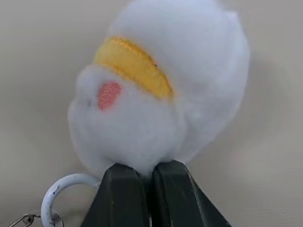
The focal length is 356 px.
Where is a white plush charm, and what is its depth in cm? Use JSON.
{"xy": [170, 77], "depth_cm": 8.8}
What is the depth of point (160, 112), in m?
0.085
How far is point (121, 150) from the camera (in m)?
0.086
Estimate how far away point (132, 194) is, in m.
0.074
